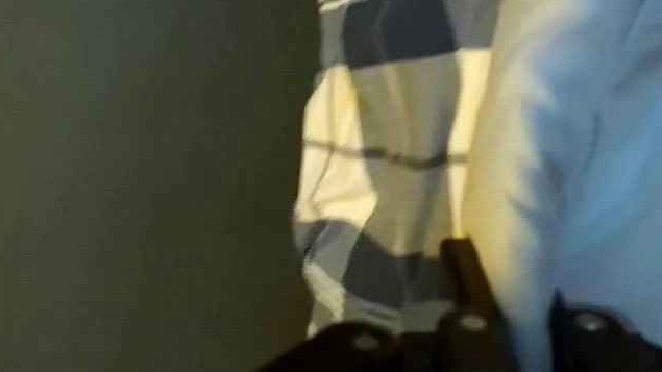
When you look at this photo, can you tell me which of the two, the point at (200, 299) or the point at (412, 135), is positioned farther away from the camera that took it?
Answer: It would be the point at (200, 299).
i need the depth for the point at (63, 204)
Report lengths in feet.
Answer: About 6.0 ft.
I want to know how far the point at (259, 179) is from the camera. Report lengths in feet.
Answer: Approximately 6.4 ft.
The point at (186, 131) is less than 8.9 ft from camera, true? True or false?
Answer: true
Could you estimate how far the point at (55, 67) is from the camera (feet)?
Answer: Its depth is about 5.8 ft.
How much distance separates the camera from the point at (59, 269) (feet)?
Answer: Roughly 6.1 ft from the viewpoint.
